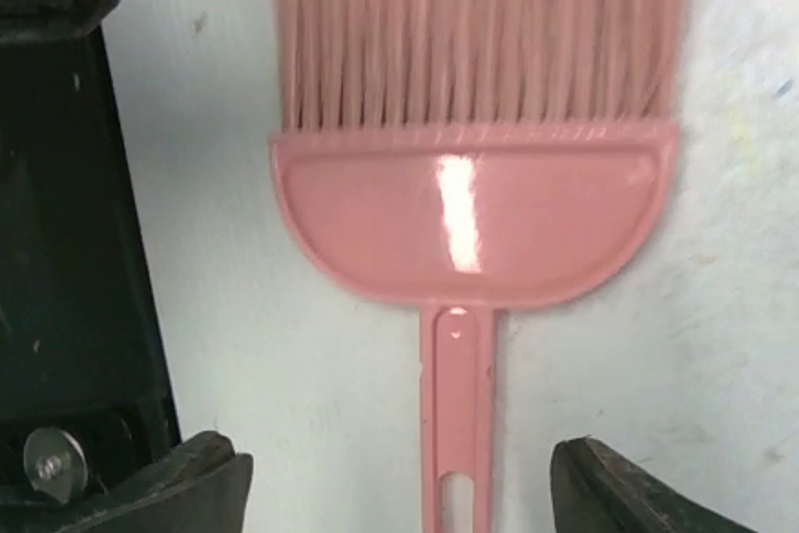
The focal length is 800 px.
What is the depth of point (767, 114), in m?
0.209
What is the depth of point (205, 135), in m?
0.262
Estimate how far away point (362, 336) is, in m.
0.257
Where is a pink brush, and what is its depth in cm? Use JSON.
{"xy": [471, 146], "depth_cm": 23.5}
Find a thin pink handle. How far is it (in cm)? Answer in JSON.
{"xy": [456, 325], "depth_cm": 24.6}
